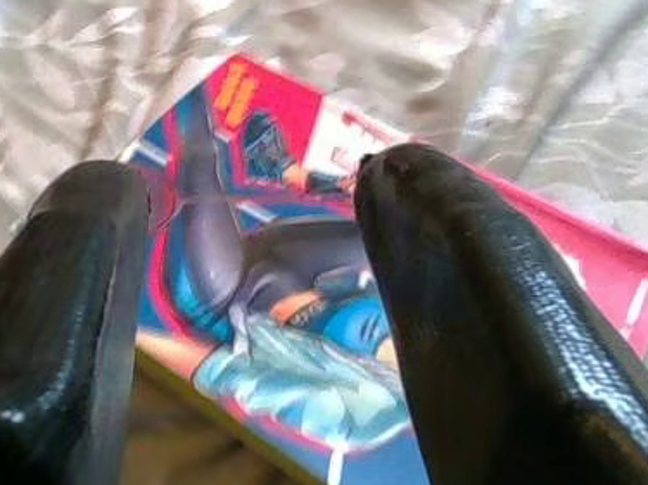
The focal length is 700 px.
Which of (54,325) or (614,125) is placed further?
(614,125)

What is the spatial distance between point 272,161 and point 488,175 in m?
0.092

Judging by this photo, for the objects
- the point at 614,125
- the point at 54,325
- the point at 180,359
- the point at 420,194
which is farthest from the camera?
the point at 614,125

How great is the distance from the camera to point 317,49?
353 millimetres

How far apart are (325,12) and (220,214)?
151mm

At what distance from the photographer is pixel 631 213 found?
30.7cm

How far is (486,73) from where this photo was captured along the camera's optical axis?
1.146 feet

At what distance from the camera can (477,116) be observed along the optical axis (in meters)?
0.333

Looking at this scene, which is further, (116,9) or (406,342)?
(116,9)

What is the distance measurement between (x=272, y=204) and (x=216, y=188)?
24 mm

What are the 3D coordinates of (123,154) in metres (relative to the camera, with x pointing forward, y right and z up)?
(0.294, -0.087, 0.038)

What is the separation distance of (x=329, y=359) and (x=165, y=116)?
5.45 inches

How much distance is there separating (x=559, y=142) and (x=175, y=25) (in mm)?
200

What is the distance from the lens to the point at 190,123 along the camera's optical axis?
308mm

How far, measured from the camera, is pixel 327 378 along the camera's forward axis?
0.786 feet

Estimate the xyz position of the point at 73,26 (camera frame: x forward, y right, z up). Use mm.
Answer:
(356, -133, 115)

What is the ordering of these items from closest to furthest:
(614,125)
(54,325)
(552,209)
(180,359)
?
(54,325)
(180,359)
(552,209)
(614,125)

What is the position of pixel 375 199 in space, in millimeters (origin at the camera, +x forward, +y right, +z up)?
(99, 7, 6)

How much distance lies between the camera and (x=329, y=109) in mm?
319

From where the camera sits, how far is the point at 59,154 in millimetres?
308

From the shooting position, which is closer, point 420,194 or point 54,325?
point 54,325

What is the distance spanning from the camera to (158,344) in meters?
0.239
